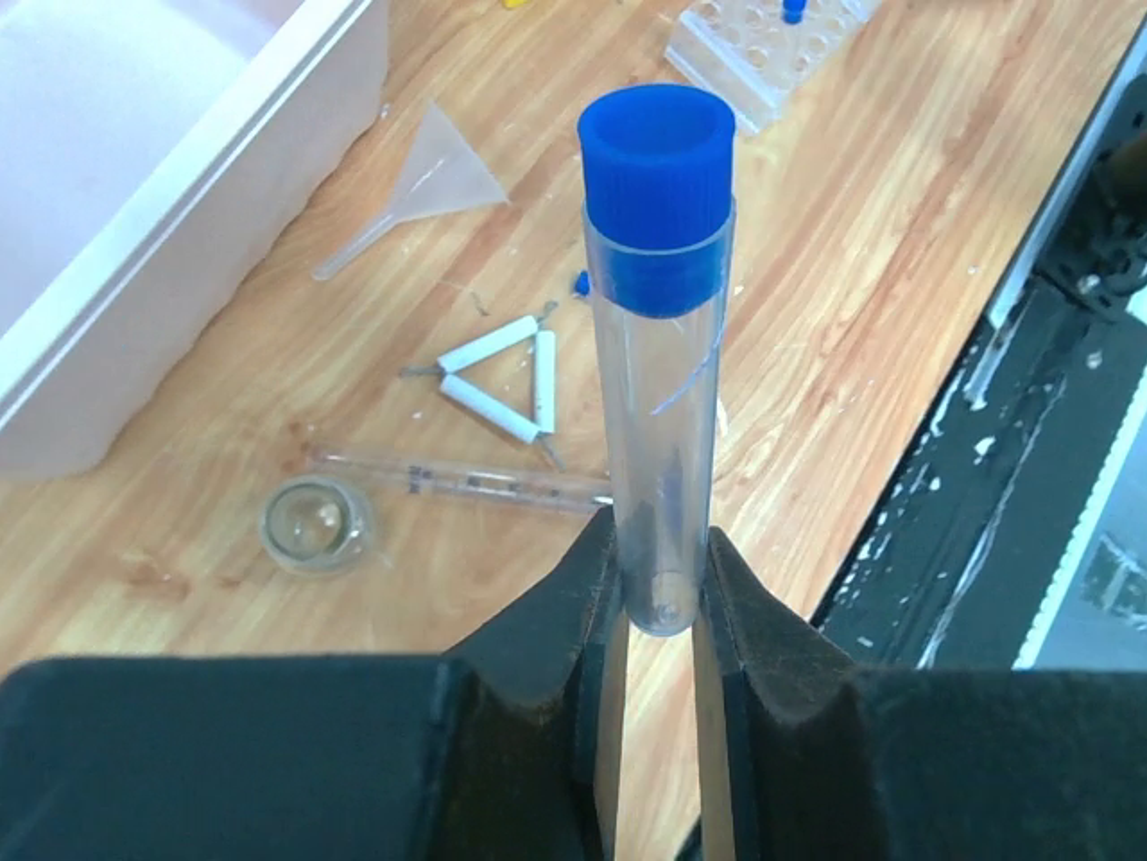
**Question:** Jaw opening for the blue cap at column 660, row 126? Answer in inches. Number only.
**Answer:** 0.5

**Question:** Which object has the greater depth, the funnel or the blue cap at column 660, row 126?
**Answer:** funnel

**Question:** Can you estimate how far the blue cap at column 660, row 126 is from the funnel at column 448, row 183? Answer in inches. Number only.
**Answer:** 14.8

